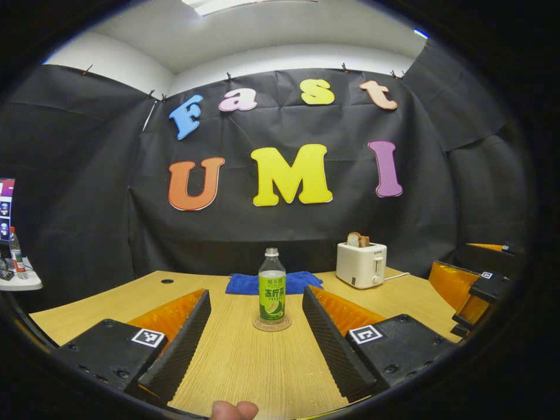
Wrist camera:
At what distance from the camera does the round coaster at (272,328) appear?
Approximately 32.5 cm.

Can you measure the white toaster at (361,264) to the folded blue cloth at (242,284)?
Approximately 41.5 cm.

How far would I have to move to get from the spot at (363,221) to the round coaster at (272,328) in a straight line?
Approximately 63.9 cm.

Which is the closer of the two, the white toaster at (361,264) or the folded blue cloth at (242,284)?
The white toaster.

In this image, is the spot at (231,354) over 50 cm away from the camera? Reply YES or NO.
NO.

The spot at (402,291) is less than 77 cm from camera, true? Reply YES or NO.
YES.

